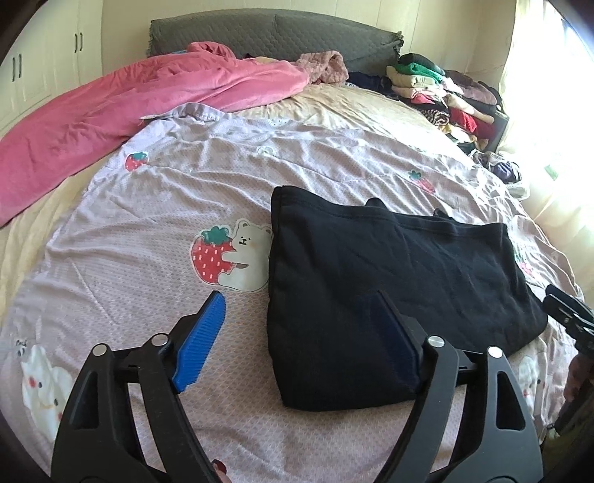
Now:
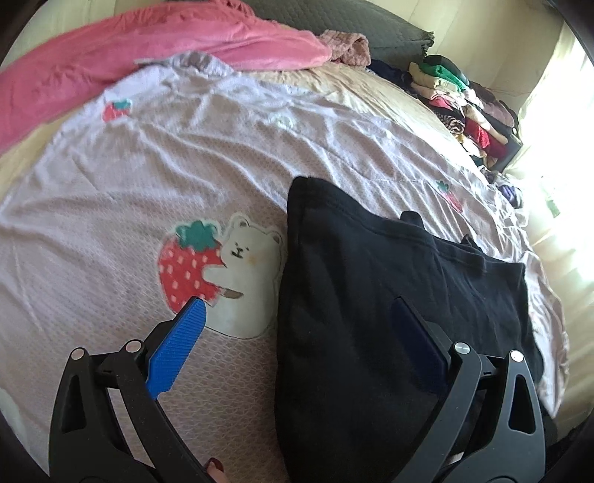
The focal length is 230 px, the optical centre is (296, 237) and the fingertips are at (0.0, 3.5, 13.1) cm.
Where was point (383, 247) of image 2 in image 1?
[345, 224]
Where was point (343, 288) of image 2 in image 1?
[310, 250]
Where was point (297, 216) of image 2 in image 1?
[276, 212]
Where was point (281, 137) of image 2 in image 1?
[267, 164]
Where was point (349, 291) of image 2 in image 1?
[315, 251]
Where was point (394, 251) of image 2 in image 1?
[355, 226]
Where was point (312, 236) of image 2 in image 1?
[286, 221]
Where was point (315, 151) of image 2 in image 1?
[293, 169]
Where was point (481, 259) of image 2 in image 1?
[450, 226]
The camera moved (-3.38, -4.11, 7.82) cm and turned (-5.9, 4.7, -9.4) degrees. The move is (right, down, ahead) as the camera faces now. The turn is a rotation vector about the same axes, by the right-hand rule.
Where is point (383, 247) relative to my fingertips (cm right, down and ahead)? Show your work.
Same point in image 1: (345, 224)
Lens distortion: too large to triangulate
Depth by eye ≈ 17.8 cm
Right of the camera ≈ 7.1 cm
Down from the camera ≈ 0.9 cm
From the fingertips = (right, down, depth) - fingertips = (7.1, 0.9, 17.8) - (0.0, 3.5, 13.1) = (7.1, -2.6, 4.7) cm
Between the fingers? no
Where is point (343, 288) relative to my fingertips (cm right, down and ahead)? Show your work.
Same point in image 1: (310, 250)
Lens distortion: small
Corrected for the turn = (310, 250) rotated by (5.9, -4.7, 9.4) degrees = (291, 227)
Shift in y = 227 - 288 = -61 px
Pixels from centre = 227 - 237 = -10 px
Depth = (focal length × move down - pixels from centre × move ahead) / shift = (230 × (-4.11) - (-10) × 7.82) / (-61) = (-945.3 - (-78.2)) / (-61) = -867.1 / (-61) = 14.2 cm
Right of the camera ≈ 3.0 cm
Down from the camera ≈ 3.3 cm
From the fingertips = (right, down, depth) - fingertips = (3.0, 3.3, 14.2) - (0.0, 3.5, 13.1) = (3.0, -0.2, 1.1) cm
Between the fingers? maybe
